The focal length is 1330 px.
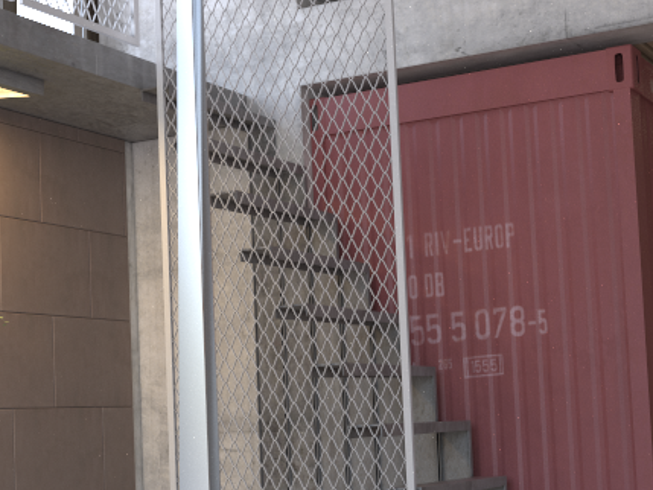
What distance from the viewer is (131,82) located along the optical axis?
690 centimetres

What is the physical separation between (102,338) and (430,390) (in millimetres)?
1963

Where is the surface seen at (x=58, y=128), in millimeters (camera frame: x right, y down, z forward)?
(-1478, -639, 7621)

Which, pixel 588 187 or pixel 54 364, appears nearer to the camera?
pixel 588 187

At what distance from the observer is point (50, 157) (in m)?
7.54

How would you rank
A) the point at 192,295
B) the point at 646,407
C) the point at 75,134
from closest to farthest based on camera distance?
the point at 192,295 < the point at 646,407 < the point at 75,134

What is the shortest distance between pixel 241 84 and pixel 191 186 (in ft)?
15.5

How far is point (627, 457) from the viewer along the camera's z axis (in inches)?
259

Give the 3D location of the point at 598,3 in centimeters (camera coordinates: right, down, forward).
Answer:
(139, -122, 676)

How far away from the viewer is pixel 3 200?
23.6 ft

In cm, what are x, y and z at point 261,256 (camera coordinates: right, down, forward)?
(-32, 6, 670)

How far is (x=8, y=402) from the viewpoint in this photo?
23.1ft

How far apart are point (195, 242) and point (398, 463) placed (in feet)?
13.6

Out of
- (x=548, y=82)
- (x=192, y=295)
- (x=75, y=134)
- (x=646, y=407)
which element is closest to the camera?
(x=192, y=295)

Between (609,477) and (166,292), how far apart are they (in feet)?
7.89

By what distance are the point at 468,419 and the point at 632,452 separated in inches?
36.2

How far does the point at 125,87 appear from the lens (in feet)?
22.7

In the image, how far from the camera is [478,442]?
6.99 meters

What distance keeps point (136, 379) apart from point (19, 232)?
123 cm

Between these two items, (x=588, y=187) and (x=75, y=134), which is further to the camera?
(x=75, y=134)

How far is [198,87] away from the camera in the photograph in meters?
3.26

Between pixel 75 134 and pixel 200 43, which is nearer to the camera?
pixel 200 43

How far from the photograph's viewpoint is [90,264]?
7721 mm
